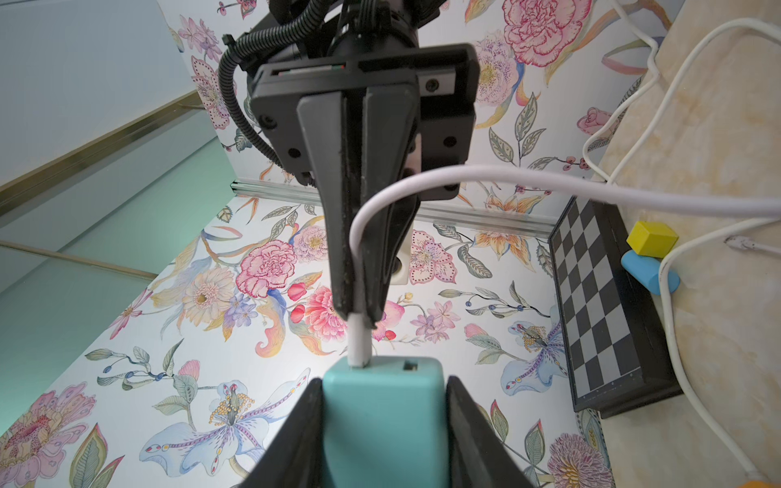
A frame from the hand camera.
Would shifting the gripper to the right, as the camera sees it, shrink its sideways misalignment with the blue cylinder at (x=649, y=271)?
yes
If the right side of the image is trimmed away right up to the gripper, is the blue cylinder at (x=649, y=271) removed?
yes
